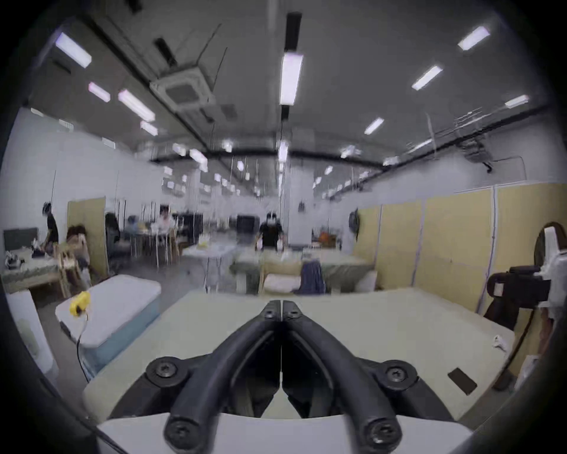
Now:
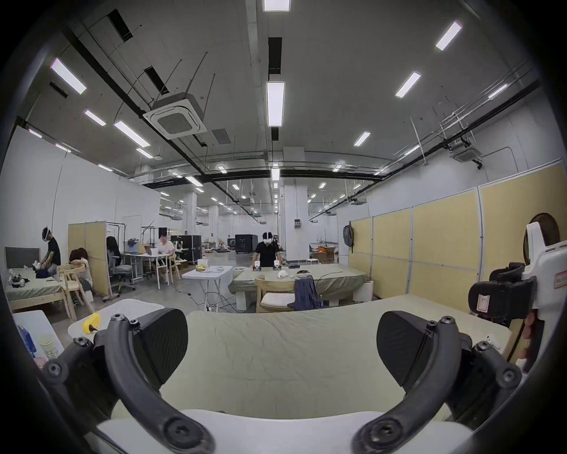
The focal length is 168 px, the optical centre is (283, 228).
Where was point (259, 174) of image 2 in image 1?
[265, 154]
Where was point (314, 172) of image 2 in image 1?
[322, 155]
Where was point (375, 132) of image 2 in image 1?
[387, 121]
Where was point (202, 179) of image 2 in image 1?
[207, 156]
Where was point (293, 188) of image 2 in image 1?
[300, 170]
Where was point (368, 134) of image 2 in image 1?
[380, 122]
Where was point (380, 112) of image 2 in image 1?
[395, 102]
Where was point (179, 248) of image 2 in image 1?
[180, 226]
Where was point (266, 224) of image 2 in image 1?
[269, 205]
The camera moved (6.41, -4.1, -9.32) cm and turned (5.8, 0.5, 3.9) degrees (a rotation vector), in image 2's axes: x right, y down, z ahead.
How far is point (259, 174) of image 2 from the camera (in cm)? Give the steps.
Match in image 1: (265, 154)
Lens distortion: small
With the camera's turn undone = (265, 154) rotated by (-5.8, -0.5, -3.9) degrees = (260, 175)
Parallax in x = 260 − 259 = 1 px, too small to triangulate
Depth ≈ 660.2 cm
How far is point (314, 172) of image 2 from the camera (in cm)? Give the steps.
Match in image 1: (322, 155)
Lens distortion: small
With the camera's turn undone = (322, 155) rotated by (-5.8, -0.5, -3.9) degrees = (315, 172)
Parallax in x = 315 − 314 = 1 px, too small to triangulate
Depth ≈ 663.7 cm
